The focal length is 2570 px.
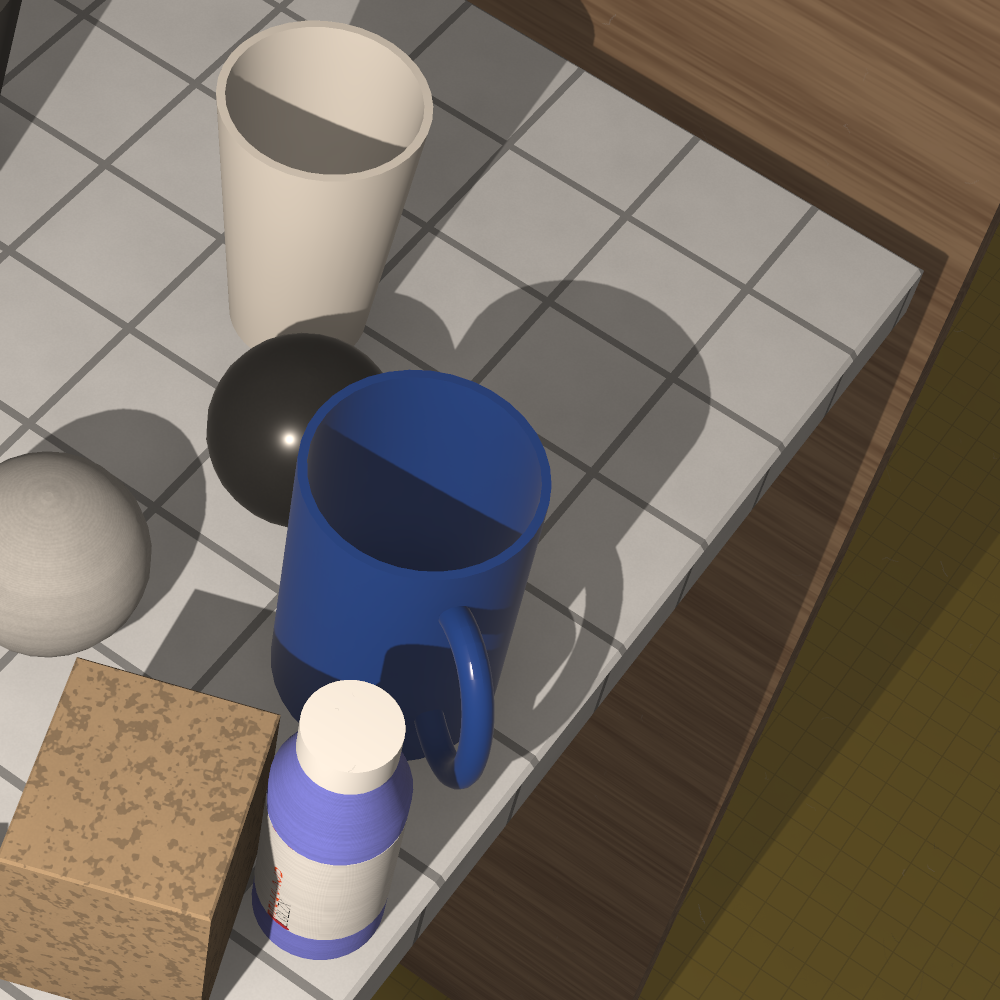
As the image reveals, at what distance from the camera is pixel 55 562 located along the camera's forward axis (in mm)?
801

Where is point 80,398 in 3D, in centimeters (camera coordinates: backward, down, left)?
(-91.1, -3.6, 14.9)

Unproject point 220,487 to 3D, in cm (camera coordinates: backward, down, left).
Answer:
(-89.8, -0.4, 9.8)

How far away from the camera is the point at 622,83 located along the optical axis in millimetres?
1087

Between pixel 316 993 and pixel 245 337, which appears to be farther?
pixel 245 337

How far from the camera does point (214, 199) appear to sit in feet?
3.19

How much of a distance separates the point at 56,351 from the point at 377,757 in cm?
26.8

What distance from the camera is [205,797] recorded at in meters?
0.74

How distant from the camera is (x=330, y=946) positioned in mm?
795

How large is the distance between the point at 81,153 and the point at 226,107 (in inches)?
5.74

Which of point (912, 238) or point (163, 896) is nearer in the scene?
point (163, 896)

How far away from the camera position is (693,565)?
912 mm

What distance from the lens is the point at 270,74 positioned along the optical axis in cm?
88.2

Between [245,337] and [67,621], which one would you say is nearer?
[67,621]

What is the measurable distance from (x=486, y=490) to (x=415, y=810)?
107 millimetres

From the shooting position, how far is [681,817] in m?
1.46

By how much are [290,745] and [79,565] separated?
0.349 ft
